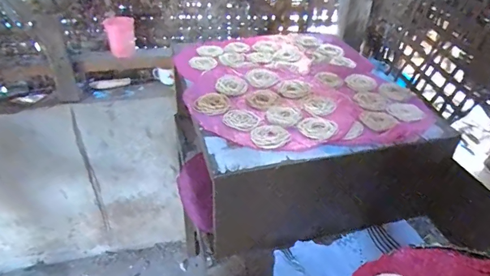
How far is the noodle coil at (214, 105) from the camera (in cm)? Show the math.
Edge pixels: (194, 106), (230, 101)
Real span ≈ 8.2 cm
Apparent span = √((230 - 194)² + (106 - 101)²) = 36 px
Focal length ≈ 370 px
Depth = focal length × real span / apparent span = 370 × 8.2 / 36 = 84.3 cm
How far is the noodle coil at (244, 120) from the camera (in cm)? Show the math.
Edge pixels: (223, 115), (258, 125)
Real span ≈ 7.7 cm
Apparent span = √((258 - 223)² + (125 - 115)²) = 36 px
Depth = focal length × real span / apparent span = 370 × 7.7 / 36 = 79.1 cm
